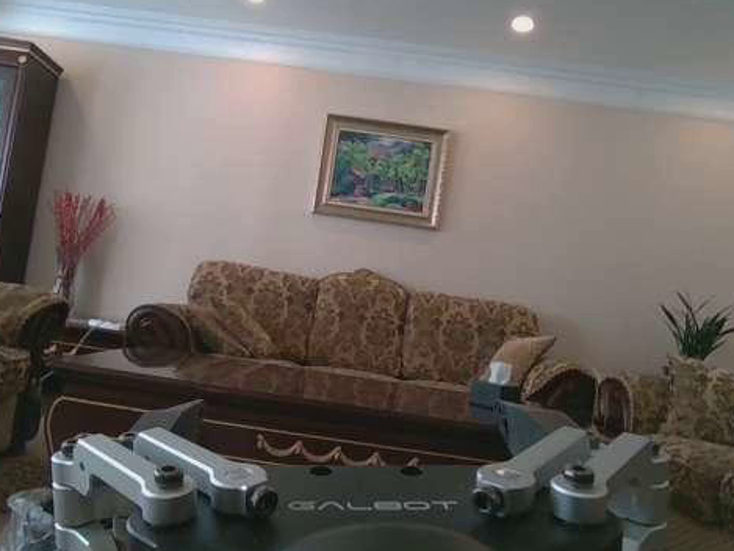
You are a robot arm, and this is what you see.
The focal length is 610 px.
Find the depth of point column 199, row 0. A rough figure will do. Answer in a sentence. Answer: Point column 199, row 0 has a depth from the camera of 3.6 m.
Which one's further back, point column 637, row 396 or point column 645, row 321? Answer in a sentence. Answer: Looking at point column 637, row 396 and point column 645, row 321, the one further back is point column 645, row 321.
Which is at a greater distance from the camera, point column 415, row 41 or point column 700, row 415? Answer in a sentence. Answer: Comparing how far point column 415, row 41 and point column 700, row 415 are from the camera, the farther is point column 415, row 41.
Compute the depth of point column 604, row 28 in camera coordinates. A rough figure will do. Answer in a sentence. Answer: From where the picture was taken, point column 604, row 28 is about 3.5 m away.
